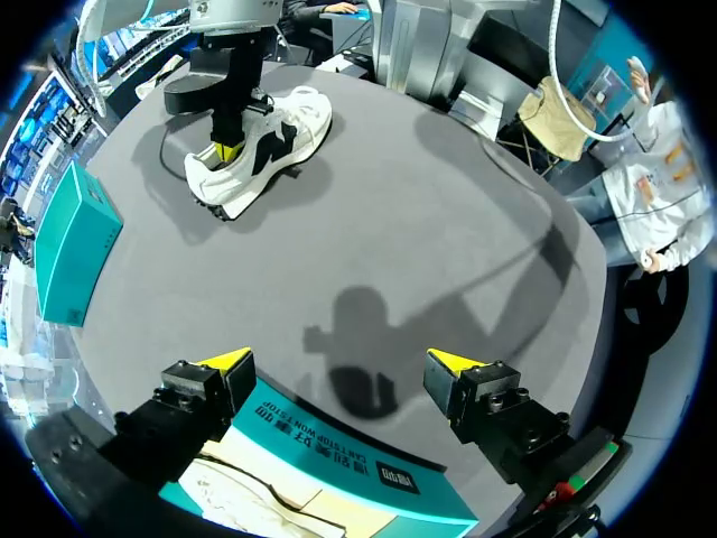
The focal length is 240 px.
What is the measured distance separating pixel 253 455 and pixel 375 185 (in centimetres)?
38.4

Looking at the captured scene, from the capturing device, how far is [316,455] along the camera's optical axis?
6.86 inches

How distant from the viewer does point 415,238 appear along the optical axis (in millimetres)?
340

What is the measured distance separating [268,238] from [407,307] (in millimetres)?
223

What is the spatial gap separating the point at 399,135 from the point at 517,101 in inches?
35.40

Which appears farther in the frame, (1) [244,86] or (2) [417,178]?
(2) [417,178]

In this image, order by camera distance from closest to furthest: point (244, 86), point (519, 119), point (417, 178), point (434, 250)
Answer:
point (244, 86) < point (434, 250) < point (417, 178) < point (519, 119)

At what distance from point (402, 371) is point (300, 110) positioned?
0.430 meters

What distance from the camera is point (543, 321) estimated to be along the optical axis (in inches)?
12.22

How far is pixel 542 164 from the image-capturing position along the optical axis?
124.6 centimetres

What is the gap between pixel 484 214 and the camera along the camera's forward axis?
35.5 cm

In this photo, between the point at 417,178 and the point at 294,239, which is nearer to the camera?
the point at 294,239

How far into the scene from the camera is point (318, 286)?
0.320m

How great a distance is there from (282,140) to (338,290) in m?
0.241

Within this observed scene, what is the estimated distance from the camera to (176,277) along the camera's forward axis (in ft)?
1.036

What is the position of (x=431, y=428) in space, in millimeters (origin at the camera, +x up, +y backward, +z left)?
(-230, -270, -116)

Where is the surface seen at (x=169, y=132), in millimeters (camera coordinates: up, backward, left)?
(356, -407, 477)

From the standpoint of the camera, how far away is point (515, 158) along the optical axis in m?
0.395

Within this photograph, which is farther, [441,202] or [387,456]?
[441,202]

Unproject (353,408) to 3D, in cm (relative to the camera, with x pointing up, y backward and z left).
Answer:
(-18.7, -27.8, -0.3)

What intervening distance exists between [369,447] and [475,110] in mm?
1127

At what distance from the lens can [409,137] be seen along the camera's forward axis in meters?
0.392

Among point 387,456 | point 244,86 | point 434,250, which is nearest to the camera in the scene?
point 244,86
